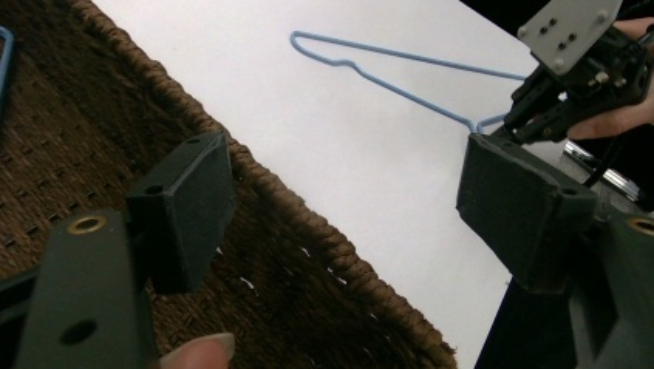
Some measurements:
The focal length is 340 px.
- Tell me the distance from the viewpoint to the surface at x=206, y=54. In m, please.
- approx. 0.309 metres
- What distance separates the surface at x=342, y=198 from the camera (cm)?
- approx. 26.8 centimetres
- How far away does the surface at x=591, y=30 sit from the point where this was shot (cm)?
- approx. 20.9 centimetres
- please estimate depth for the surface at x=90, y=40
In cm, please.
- approx. 14.5 centimetres
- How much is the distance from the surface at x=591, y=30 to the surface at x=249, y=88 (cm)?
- approx. 25.3 centimetres
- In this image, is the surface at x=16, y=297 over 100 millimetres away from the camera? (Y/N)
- N
